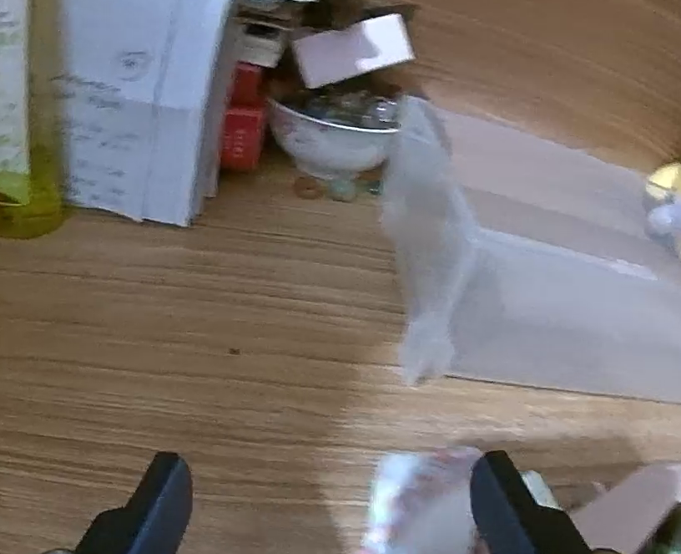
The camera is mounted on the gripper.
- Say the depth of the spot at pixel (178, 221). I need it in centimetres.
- ~27.1 cm
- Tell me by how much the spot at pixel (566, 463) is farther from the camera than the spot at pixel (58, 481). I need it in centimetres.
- ~5.7 cm
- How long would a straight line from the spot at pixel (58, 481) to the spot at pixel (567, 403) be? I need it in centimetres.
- ~23.0 cm
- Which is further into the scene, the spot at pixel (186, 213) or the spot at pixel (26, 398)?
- The spot at pixel (186, 213)
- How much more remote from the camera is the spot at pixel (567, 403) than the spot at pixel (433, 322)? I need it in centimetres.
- ~3.3 cm
